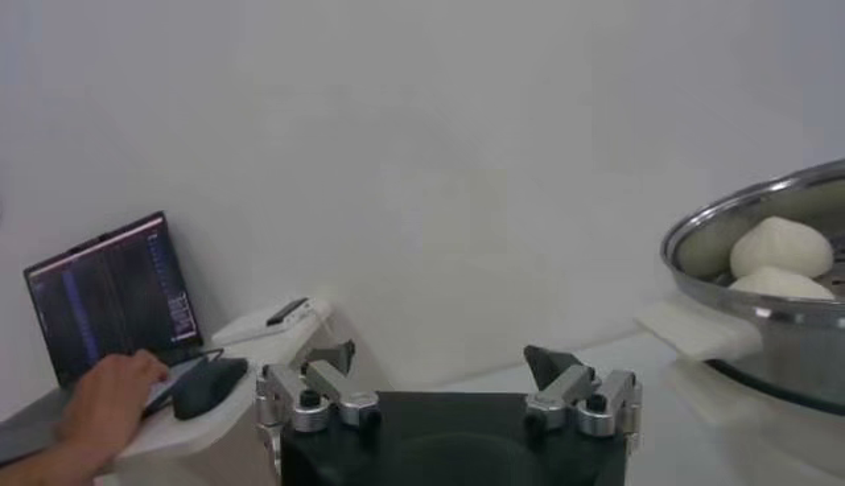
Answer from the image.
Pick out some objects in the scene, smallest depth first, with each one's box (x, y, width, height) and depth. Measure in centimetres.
1. metal steamer pot: [661, 160, 184, 256], 25.4 cm
2. white steamed bun: [730, 267, 104, 33], 31.6 cm
3. white steamed bun: [730, 217, 103, 62], 37.4 cm
4. black computer mouse: [172, 358, 76, 62], 48.4 cm
5. laptop: [0, 213, 205, 252], 78.9 cm

